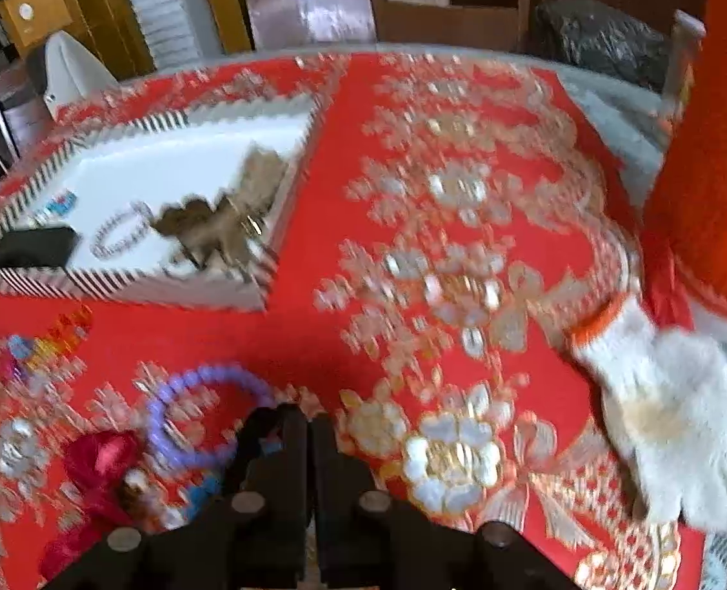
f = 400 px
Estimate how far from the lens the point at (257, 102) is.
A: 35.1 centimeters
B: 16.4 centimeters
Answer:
A
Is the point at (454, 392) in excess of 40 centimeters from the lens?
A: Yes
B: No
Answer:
B
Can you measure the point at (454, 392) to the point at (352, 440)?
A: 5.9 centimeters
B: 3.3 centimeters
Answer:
A
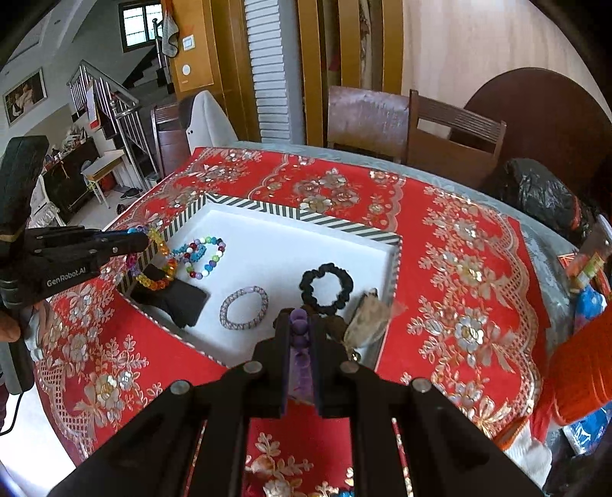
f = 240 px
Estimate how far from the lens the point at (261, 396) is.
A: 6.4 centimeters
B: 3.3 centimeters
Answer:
A
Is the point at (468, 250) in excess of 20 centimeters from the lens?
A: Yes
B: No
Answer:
A
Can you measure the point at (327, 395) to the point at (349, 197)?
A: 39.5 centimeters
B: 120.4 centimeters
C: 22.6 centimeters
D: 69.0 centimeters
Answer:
A
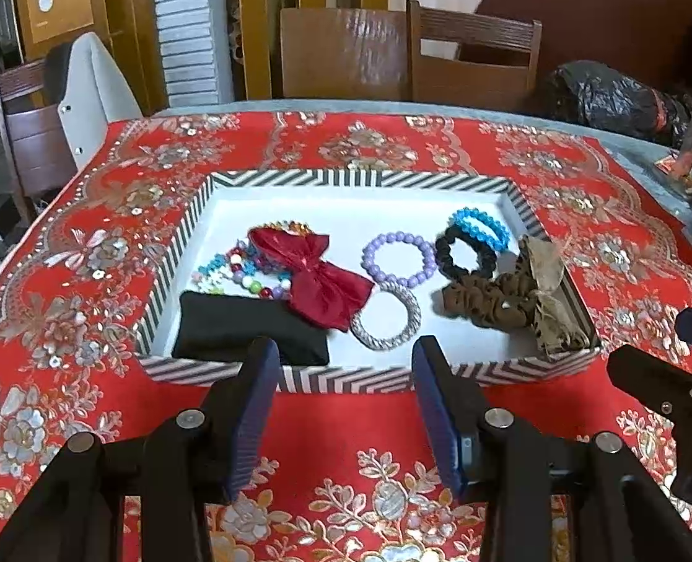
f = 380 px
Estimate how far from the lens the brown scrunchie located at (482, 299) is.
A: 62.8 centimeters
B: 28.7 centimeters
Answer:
B
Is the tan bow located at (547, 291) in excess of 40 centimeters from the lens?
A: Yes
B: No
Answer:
B
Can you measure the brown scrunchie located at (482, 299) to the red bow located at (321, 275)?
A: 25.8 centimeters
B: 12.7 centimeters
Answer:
B
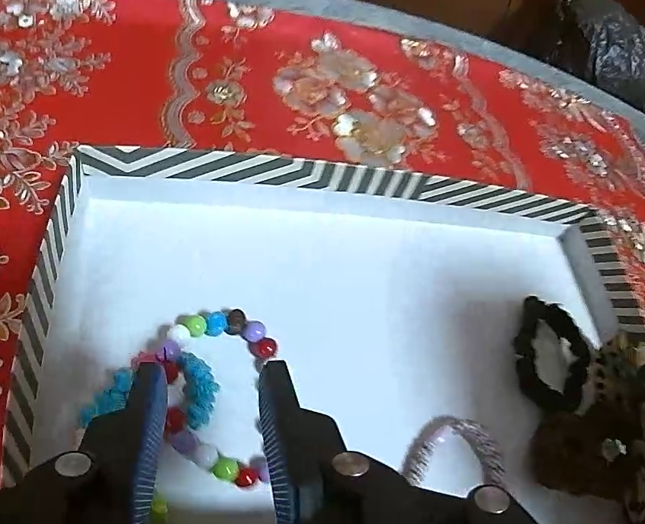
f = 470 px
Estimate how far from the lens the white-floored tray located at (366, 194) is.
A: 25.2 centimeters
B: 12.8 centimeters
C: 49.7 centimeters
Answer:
A
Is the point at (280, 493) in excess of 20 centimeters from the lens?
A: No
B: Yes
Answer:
A
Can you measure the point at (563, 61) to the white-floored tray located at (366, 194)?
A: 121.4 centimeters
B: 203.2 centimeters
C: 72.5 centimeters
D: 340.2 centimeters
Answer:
C
